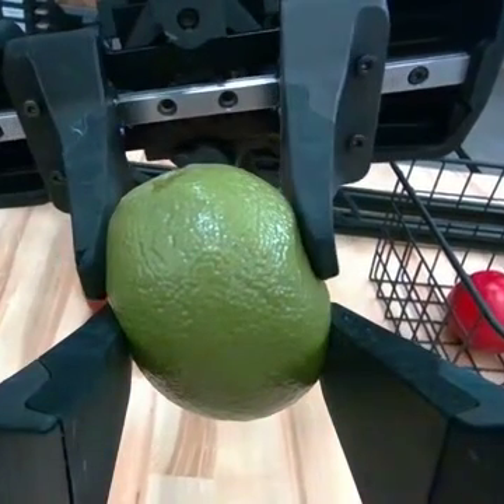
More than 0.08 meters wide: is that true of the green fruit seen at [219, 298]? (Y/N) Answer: N
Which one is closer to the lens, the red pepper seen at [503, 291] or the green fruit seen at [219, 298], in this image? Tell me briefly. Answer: Pretty sure it's the green fruit.
